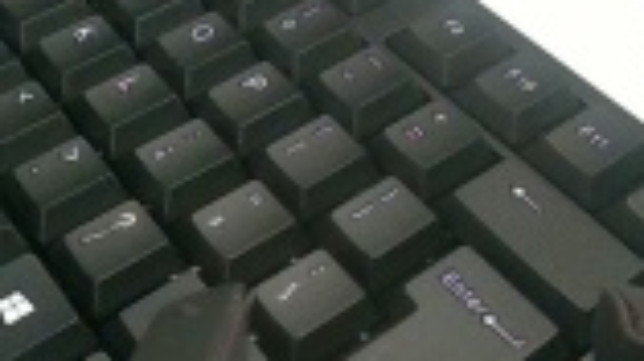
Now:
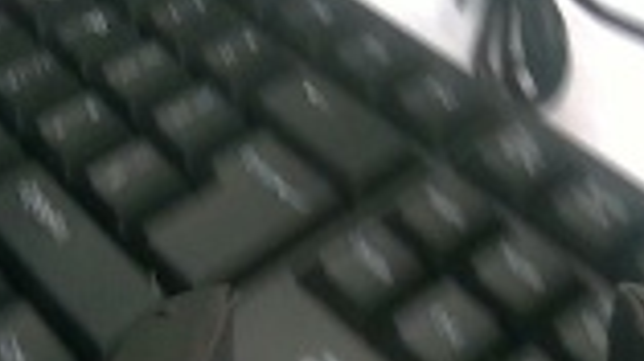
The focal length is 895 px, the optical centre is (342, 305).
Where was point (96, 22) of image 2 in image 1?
[255, 81]
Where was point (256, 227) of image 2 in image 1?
out of view
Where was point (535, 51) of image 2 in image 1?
out of view
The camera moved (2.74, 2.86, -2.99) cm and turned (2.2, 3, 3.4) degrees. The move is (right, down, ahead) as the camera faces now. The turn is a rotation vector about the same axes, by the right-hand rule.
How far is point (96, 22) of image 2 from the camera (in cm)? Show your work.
Same point in image 1: (255, 81)
Lens distortion: small
With the camera's turn undone = (255, 81) rotated by (-2.2, -3, -3.4) degrees = (196, 123)
Shift in y = 123 − 22 = 101 px
Pixels from centre = 123 − 305 = -182 px
Depth = (focal length × move down − pixels from centre × move ahead) / shift = (895 × 2.86 − (-182) × (-2.99)) / 101 = (2559.7 − 544.18) / 101 = 2015.52 / 101 = 20.0 cm
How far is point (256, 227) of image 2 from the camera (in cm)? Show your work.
Same point in image 1: out of view, so can't triangulate
Estimated depth ≈ 16.3 cm
